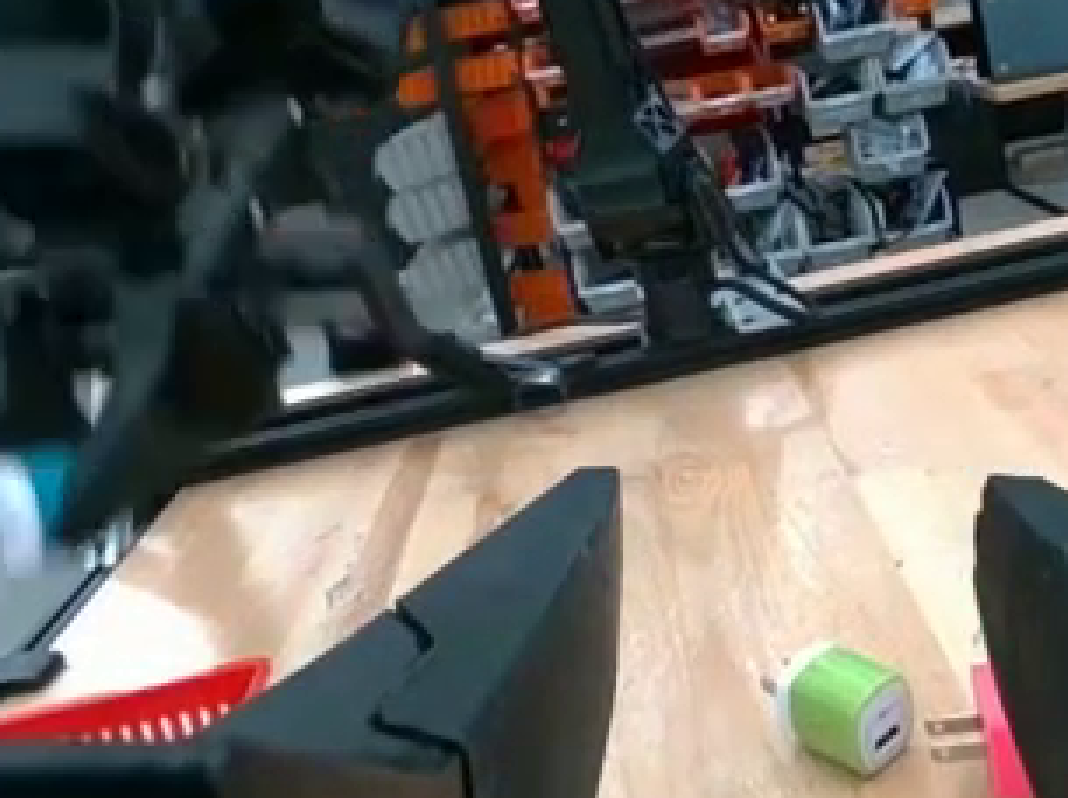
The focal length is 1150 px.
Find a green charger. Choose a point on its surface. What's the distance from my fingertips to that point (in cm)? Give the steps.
Where the fingertips would meet: pixel (795, 516), depth ≈ 10.9 cm
Green charger: pixel (838, 694), depth ≈ 35.9 cm
Forward = object depth - fingertip depth = 35.9 - 10.9 = 25.0 cm
Right of the fingertips ≈ 3.8 cm
Down from the fingertips ≈ 9.9 cm
Distance = sqrt(forward^2 + right^2 + down^2) = sqrt(25.0^2 + 3.8^2 + 9.9^2) = 27.2 cm
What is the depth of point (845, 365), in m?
0.697
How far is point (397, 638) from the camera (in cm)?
7.1
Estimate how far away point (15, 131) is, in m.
0.335
